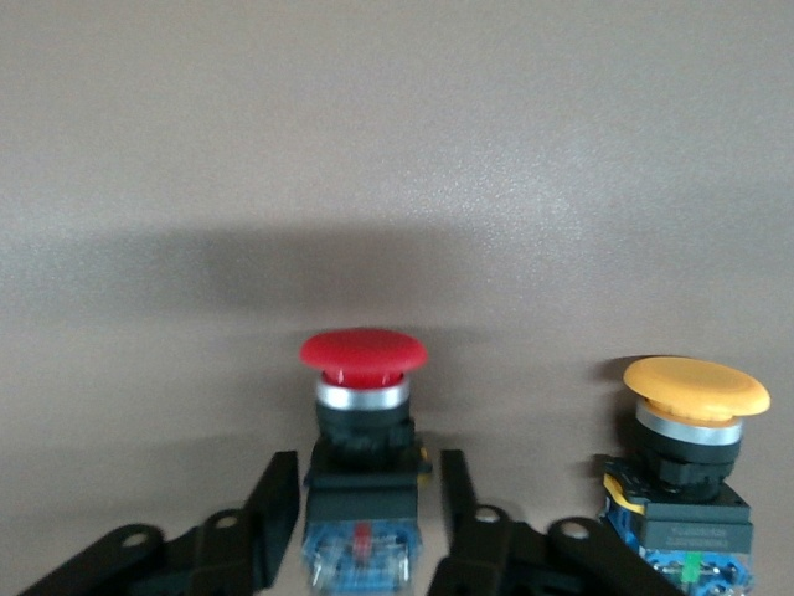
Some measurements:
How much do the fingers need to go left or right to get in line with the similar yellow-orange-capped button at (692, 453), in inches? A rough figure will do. right: 4 inches
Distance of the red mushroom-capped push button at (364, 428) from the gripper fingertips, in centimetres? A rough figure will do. 4 centimetres
